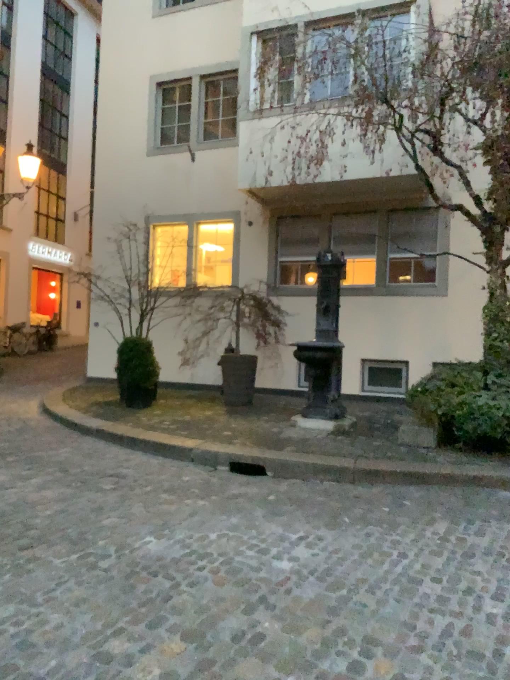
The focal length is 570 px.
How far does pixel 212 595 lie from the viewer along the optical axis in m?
2.74

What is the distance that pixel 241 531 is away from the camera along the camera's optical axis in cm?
359

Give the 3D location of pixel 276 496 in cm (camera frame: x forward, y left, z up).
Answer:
(443, -17, -128)

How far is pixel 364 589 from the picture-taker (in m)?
2.84

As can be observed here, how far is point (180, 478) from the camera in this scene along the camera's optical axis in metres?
4.83

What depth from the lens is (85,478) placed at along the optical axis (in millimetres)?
4645

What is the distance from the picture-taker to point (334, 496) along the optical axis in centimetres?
449

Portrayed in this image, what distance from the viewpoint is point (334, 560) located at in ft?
10.4

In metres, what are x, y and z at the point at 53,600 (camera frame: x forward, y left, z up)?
(2.63, 0.93, -1.24)

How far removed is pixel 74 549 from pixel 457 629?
204cm

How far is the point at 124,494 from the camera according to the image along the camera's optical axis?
4.25 m

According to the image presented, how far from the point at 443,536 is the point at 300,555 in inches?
39.6

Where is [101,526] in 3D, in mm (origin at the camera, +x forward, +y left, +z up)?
(3586, 965, -1220)

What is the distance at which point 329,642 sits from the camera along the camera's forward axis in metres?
2.36

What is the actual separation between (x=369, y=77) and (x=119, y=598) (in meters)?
4.14
